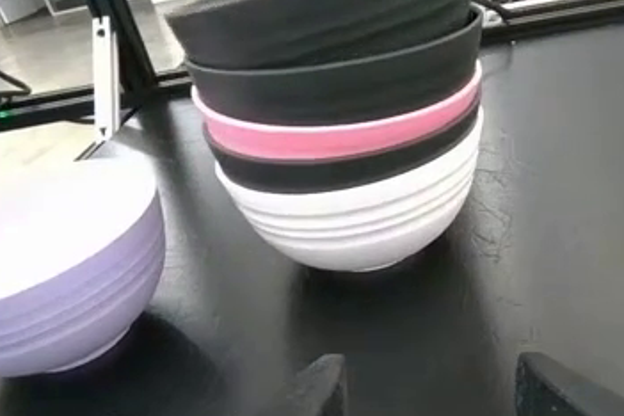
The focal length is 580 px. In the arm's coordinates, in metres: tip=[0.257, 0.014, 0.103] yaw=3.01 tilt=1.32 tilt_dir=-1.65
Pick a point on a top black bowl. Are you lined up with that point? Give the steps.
Top black bowl: at (329, 6)
Where the gripper would land if lowered vertically: below the picture
Error right in the picture ≈ -0.021 m
Error up in the picture ≈ 0.163 m
Picture right, in the arm's axes = (cos(yaw), sin(yaw)) = (cos(3.01), sin(3.01)) = (-0.991, 0.131)
Picture up, in the arm's axes = (-sin(yaw), cos(yaw)) = (-0.131, -0.991)
Move = error right × picture right + error up × picture up = -0.021 × (-0.991, 0.131) + 0.163 × (-0.131, -0.991) = (-0.001, -0.164) m
New position = tip + move = (0.257, 0.014) + (-0.001, -0.164) = (0.256, -0.150) m
Length of the move = √((-0.001)² + (-0.164)²) = 0.164 m
Lined up (within 0.02 m)? 0.164 ≥ 0.02, so no
